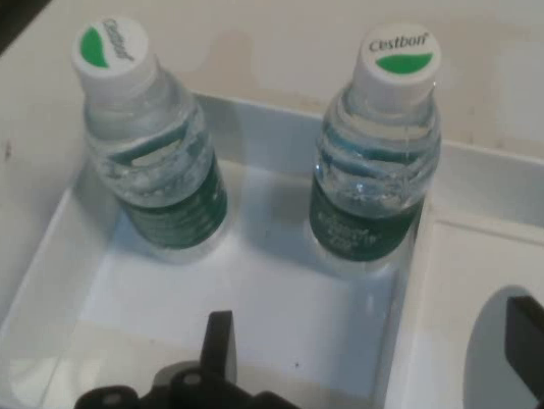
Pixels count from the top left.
Query: How far do you reckon point <376, 132> is from point <481, 91> in inches? Return JSON.
Result: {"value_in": 9.1}
Query: Please give distance of point <334, 162> from point <123, 153>. Report lengths in inches. Return JSON.
Result: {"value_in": 3.9}
Query: Compute the depth of point <123, 153> in camera coordinates. Report lengths in inches. Return JSON.
Result: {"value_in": 11.0}
Query: Let me check the distance from point <492, 342> to point <91, 129>. Report lengths in inches. Return JSON.
Result: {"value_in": 8.7}
